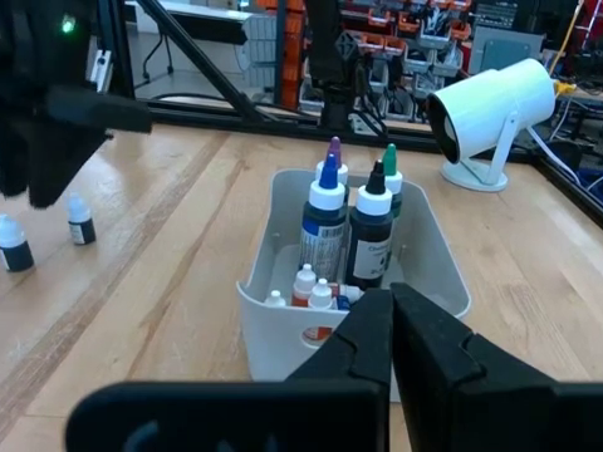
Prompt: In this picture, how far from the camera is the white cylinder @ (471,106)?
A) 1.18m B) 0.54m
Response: B) 0.54m

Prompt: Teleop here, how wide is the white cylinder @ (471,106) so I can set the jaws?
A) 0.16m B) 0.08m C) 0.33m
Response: B) 0.08m

